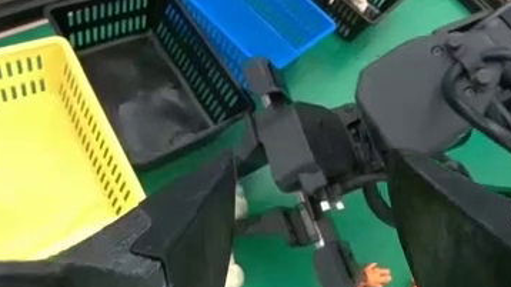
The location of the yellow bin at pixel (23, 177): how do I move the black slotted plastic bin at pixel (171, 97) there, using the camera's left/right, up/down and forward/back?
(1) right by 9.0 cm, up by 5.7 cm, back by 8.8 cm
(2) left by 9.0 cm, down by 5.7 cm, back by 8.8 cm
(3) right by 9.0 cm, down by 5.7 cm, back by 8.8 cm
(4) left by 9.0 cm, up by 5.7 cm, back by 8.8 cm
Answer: (2) left by 9.0 cm, down by 5.7 cm, back by 8.8 cm
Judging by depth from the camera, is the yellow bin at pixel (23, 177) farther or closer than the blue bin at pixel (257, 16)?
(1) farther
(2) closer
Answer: (2) closer
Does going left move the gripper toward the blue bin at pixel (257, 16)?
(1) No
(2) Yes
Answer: (2) Yes
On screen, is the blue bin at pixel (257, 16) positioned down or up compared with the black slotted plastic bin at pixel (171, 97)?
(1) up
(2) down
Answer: (1) up
